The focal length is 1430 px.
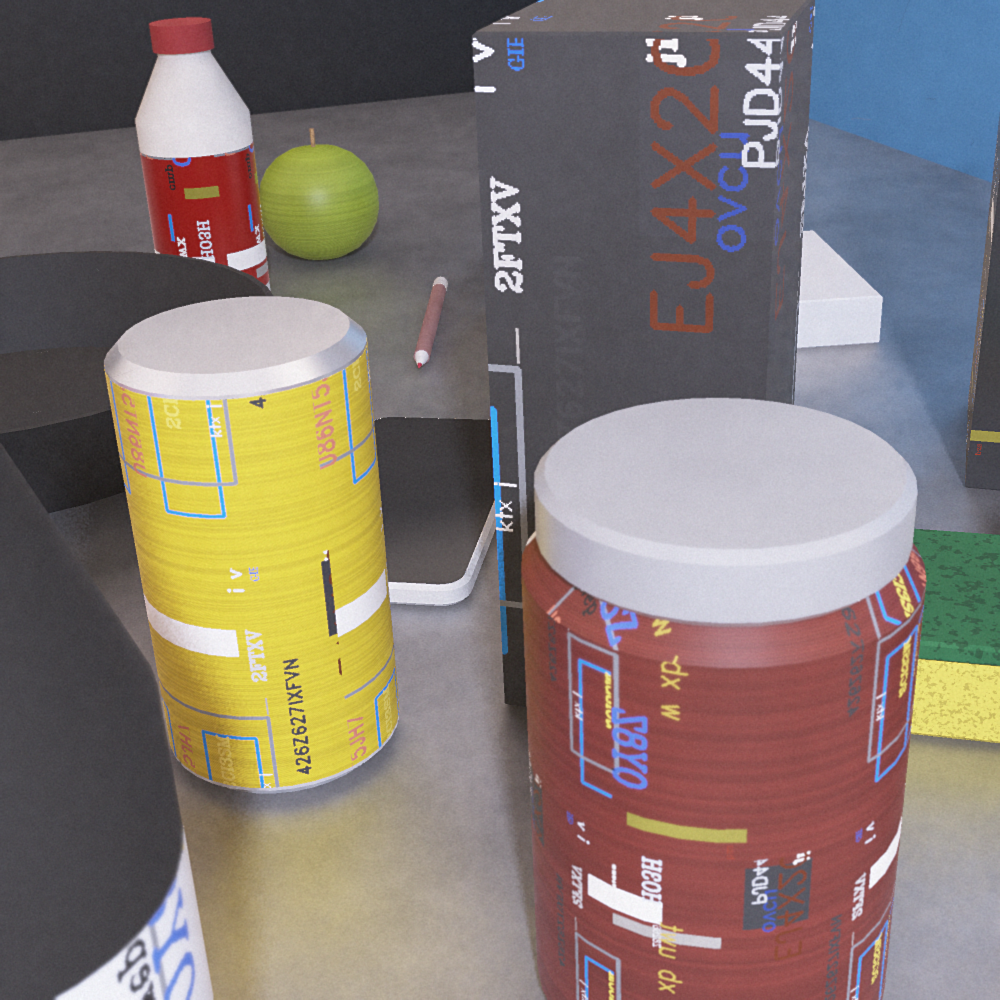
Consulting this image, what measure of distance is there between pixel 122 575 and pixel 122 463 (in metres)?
0.152

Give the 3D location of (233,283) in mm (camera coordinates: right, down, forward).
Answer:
(-126, -102, 674)

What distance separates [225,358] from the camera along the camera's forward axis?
1.129 feet

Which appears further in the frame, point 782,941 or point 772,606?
point 782,941

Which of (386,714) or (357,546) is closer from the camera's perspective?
(357,546)

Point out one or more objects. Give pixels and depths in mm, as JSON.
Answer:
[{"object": "jar", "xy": [719, 702], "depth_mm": 244}, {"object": "pen", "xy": [430, 322], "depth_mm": 712}]

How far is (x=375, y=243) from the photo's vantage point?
87.2 cm

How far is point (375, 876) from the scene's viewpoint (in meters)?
0.357

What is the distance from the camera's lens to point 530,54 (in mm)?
336

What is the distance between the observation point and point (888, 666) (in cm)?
25.3

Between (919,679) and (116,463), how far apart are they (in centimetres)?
31.4

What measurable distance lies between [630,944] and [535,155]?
0.184 meters

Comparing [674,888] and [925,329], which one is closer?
[674,888]

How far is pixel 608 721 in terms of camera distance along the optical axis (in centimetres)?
25.6

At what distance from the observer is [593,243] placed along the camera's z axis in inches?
13.83

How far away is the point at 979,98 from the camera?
93.7 cm

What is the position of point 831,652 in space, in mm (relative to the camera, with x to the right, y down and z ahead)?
(56, 26, 243)

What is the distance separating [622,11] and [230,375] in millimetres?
134
